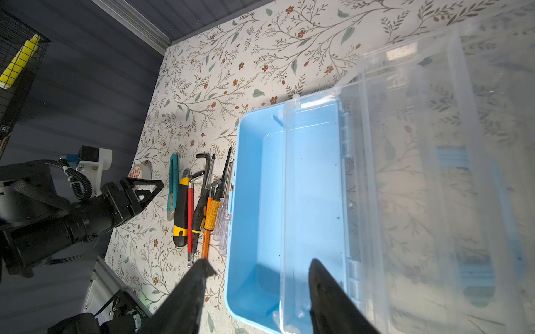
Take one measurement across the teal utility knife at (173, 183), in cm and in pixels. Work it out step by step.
Real size ~ 15.9 cm
Edges: (171, 220), (175, 153)
Size in the image = sqrt((175 - 171)**2 + (220 - 153)**2) = 67 px
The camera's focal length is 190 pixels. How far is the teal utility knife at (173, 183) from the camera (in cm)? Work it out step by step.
Depth = focal length * real size / size in the image = 190 * 15.9 / 67 = 45.1 cm
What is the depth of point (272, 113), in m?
0.29
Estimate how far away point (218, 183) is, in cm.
37.2
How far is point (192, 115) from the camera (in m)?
0.51
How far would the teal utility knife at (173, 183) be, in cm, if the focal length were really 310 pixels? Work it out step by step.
Depth = focal length * real size / size in the image = 310 * 15.9 / 67 = 73.6 cm
